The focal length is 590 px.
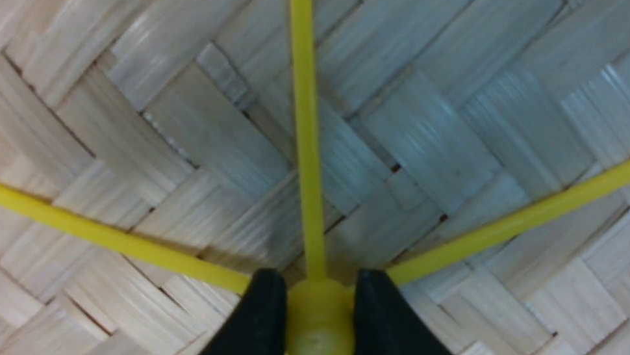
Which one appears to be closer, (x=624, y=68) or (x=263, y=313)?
(x=263, y=313)

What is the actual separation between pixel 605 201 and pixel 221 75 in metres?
0.091

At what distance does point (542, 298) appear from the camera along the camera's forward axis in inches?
5.60

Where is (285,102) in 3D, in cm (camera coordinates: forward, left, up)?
(12.1, 0.6, 1.6)

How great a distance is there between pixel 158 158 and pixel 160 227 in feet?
0.053

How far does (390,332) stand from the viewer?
91mm

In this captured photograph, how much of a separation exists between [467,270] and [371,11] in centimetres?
6.3

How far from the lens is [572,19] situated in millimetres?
121

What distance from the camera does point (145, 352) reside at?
0.453ft

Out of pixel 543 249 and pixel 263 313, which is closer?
pixel 263 313

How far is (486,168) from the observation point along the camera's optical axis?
5.09 inches

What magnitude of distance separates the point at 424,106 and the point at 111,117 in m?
0.065

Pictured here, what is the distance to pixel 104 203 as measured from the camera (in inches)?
4.98

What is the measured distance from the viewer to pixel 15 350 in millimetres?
140

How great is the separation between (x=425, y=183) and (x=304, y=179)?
1.05 inches

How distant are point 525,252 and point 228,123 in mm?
75

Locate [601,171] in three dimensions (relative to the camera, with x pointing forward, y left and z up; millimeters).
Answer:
(133, -64, 1)

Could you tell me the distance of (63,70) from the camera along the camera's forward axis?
0.118m

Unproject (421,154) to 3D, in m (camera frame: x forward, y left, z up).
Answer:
(0.126, -0.023, 0.005)

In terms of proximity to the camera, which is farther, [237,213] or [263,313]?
[237,213]

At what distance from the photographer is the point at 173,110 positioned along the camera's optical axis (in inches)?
4.75
